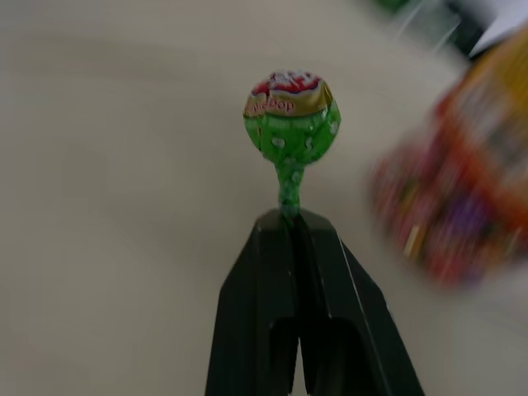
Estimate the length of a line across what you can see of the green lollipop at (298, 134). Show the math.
Actual size ~ 2.8 cm
Endpoints: (260, 152), (340, 116)
Size in pixels = sqrt((340 - 260)**2 + (152 - 116)**2) = 88 px
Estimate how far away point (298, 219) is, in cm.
9.2
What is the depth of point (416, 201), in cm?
23.5
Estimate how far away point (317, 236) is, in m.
0.076
